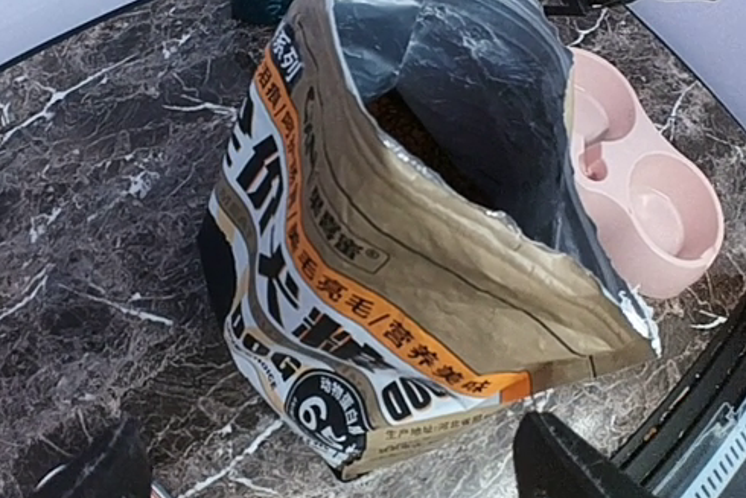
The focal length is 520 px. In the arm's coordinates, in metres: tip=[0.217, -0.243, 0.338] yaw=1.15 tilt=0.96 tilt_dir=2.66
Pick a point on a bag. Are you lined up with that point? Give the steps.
Bag: pixel (390, 308)
Where the gripper would land if it went straight down: (300, 455)
Gap right in the picture ≈ 0.027 m
Gap up in the picture ≈ 0.050 m
Picture right, in the arm's axes = (cos(yaw), sin(yaw)) = (cos(1.15), sin(1.15)) = (0.408, 0.913)
Picture up, in the arm's axes = (-sin(yaw), cos(yaw)) = (-0.913, 0.408)
Move = gap right × picture right + gap up × picture up = 0.027 × (0.408, 0.913) + 0.050 × (-0.913, 0.408) = (-0.035, 0.045) m
New position = tip + move = (0.217, -0.243) + (-0.035, 0.045) = (0.182, -0.198) m
Length of the move = √((-0.035)² + 0.045²) = 0.057 m
Lined up (within 0.02 m)? 0.057 ≥ 0.02, so no
